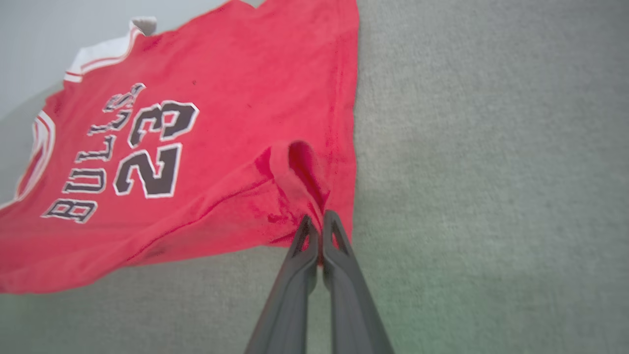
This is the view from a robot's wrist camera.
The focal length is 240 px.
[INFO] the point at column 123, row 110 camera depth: 24.4 cm
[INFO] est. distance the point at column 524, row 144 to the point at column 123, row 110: 33.7 cm
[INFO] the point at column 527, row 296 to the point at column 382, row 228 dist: 7.4 cm
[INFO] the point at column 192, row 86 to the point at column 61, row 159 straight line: 18.4 cm
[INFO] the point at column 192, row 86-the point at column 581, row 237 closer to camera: The point at column 581, row 237
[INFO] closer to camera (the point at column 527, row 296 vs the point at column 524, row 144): The point at column 527, row 296
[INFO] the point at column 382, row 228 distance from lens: 14.0 cm
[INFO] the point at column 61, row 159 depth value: 25.8 cm
